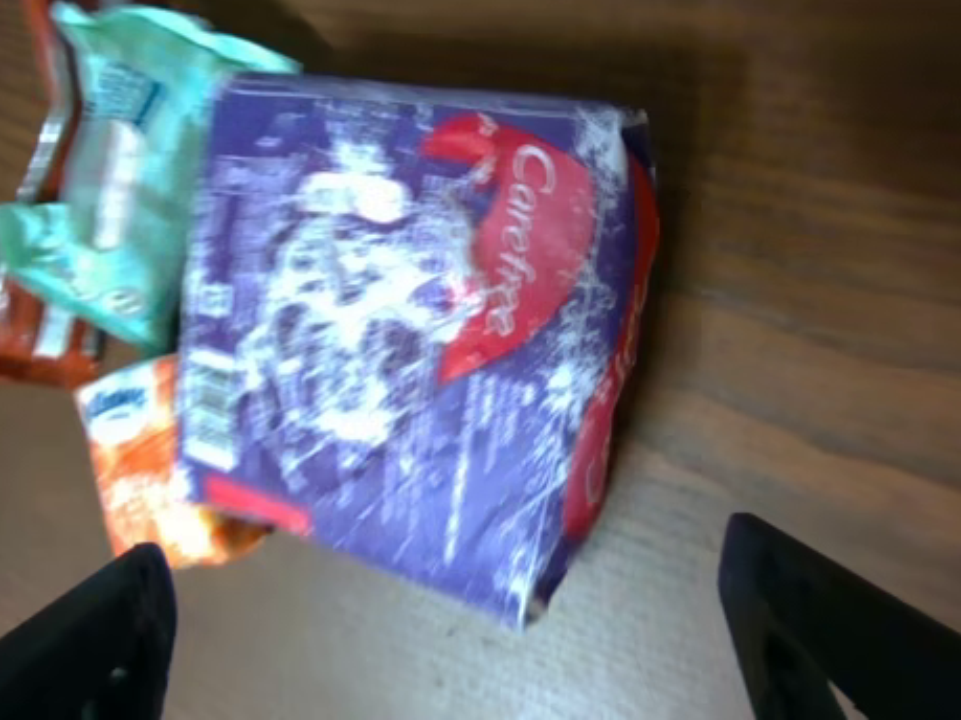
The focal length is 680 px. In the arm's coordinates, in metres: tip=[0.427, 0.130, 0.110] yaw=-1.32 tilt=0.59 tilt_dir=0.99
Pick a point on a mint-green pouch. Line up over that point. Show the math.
Mint-green pouch: pixel (91, 248)
Spot straight below the gripper: (540, 497)
Gap right in the image: about -0.156 m
Gap up in the image: about 0.065 m
Image right, in the arm's axes = (cos(yaw), sin(yaw)) = (cos(-1.32), sin(-1.32)) = (0.248, -0.969)
Image up, in the arm's axes = (-sin(yaw), cos(yaw)) = (0.969, 0.248)
Move = gap right * image right + gap up * image up = -0.156 * (0.248, -0.969) + 0.065 * (0.969, 0.248) = (0.024, 0.167) m
Goal = tip + move = (0.427, 0.130) + (0.024, 0.167) = (0.451, 0.297) m
Length of the move = sqrt(0.024^2 + 0.167^2) = 0.169 m
Lined up before the move (within 0.02 m)? 0.169 >= 0.02, so no
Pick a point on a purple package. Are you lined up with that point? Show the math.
Purple package: pixel (426, 229)
Spot straight below the gripper: (540, 497)
Gap right in the image: about -0.024 m
Gap up in the image: about 0.060 m
Image right, in the arm's axes = (cos(yaw), sin(yaw)) = (cos(-1.32), sin(-1.32)) = (0.248, -0.969)
Image up, in the arm's axes = (-sin(yaw), cos(yaw)) = (0.969, 0.248)
Move = gap right * image right + gap up * image up = -0.024 * (0.248, -0.969) + 0.060 * (0.969, 0.248) = (0.052, 0.038) m
Goal = tip + move = (0.427, 0.130) + (0.052, 0.038) = (0.479, 0.168) m
Length of the move = sqrt(0.052^2 + 0.038^2) = 0.064 m
Lined up (within 0.02 m)? 0.064 >= 0.02, so no
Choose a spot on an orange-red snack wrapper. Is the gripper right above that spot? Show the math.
Orange-red snack wrapper: pixel (128, 415)
Spot straight below the gripper: (540, 497)
Gap right in the image: about -0.152 m
Gap up in the image: about 0.008 m
Image right, in the arm's axes = (cos(yaw), sin(yaw)) = (cos(-1.32), sin(-1.32)) = (0.248, -0.969)
Image up, in the arm's axes = (-sin(yaw), cos(yaw)) = (0.969, 0.248)
Move = gap right * image right + gap up * image up = -0.152 * (0.248, -0.969) + 0.008 * (0.969, 0.248) = (-0.030, 0.149) m
Goal = tip + move = (0.427, 0.130) + (-0.030, 0.149) = (0.397, 0.279) m
Length of the move = sqrt((-0.030)^2 + 0.149^2) = 0.152 m
Lined up (within 0.02 m)? 0.152 >= 0.02, so no
